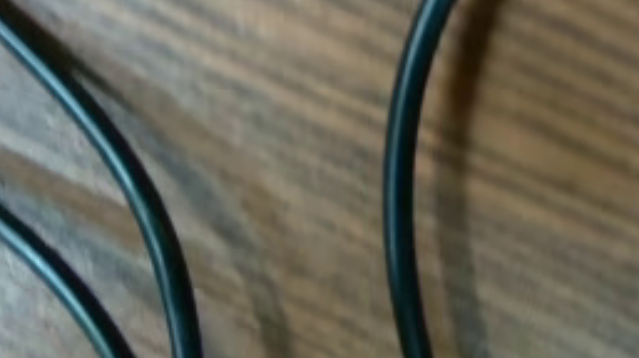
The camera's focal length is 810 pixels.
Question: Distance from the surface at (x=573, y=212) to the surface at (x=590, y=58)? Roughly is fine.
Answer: About 2 cm.

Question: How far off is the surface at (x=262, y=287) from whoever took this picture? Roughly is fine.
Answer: About 11 cm.

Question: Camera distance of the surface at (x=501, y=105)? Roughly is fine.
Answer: About 9 cm.

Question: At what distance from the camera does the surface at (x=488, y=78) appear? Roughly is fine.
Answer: About 9 cm.

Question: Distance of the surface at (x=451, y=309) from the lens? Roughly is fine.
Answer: About 10 cm.

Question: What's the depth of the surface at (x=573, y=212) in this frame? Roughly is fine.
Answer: About 9 cm.

